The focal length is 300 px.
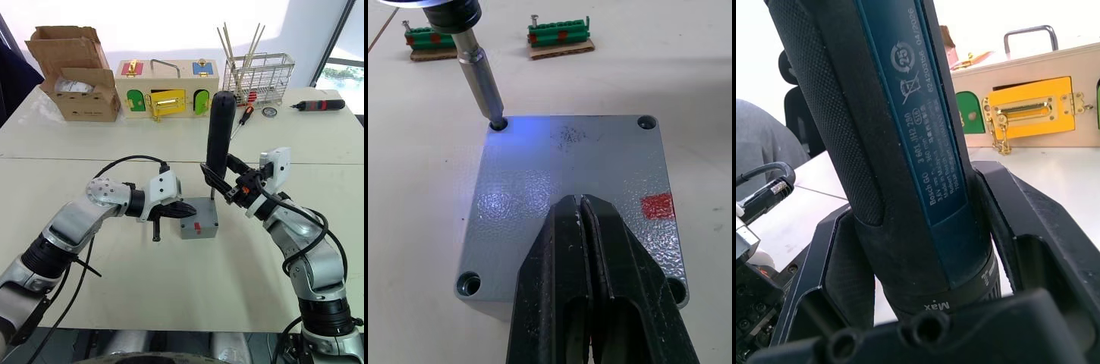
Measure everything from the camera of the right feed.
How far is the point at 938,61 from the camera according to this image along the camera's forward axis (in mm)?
62

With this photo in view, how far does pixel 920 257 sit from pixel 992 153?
400 mm

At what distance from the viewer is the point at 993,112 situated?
1.364 ft

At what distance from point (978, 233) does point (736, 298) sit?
13.2 centimetres

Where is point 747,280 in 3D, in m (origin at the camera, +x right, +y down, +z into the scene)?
(-0.087, 0.051, 0.147)

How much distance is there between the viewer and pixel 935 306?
7.8cm

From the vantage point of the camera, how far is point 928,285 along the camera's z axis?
0.075 meters

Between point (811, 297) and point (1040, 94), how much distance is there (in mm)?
388

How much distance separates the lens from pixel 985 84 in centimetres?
42.0

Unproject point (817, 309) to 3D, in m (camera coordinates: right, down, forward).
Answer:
(-0.020, 0.026, 0.060)

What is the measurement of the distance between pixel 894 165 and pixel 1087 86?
14.60 inches

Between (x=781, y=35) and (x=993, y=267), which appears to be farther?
(x=993, y=267)

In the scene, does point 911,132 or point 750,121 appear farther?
point 750,121

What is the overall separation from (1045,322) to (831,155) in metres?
0.051

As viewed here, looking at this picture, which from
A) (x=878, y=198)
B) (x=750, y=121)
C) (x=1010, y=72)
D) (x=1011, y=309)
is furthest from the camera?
(x=750, y=121)

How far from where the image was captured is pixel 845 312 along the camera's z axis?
0.063 metres

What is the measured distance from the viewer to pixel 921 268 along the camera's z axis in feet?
0.240

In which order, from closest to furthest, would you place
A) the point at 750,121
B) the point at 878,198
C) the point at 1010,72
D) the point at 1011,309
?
the point at 1011,309
the point at 878,198
the point at 1010,72
the point at 750,121

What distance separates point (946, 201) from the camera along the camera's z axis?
7.0cm

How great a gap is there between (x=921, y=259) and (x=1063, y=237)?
0.101ft

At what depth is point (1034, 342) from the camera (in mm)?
41

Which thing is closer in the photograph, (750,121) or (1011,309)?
(1011,309)

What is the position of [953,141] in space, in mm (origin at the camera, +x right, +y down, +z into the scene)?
(8, -9, 68)
